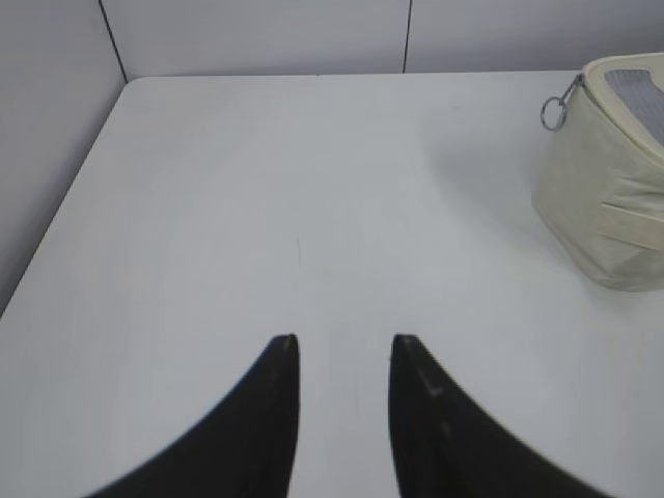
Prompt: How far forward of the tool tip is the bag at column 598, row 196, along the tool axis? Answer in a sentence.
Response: Moving straight along its axis, the tool tip reaches the level of the bag at column 598, row 196 after 0.308 metres.

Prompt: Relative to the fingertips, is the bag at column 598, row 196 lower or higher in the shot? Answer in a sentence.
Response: The bag at column 598, row 196 is higher in the shot.

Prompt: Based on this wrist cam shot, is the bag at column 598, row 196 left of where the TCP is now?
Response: no

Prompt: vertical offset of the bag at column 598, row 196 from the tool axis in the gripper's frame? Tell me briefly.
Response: Go 0.053 metres down.

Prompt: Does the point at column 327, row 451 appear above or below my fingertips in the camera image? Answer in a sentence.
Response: In the camera image, the point at column 327, row 451 is below the fingertips.

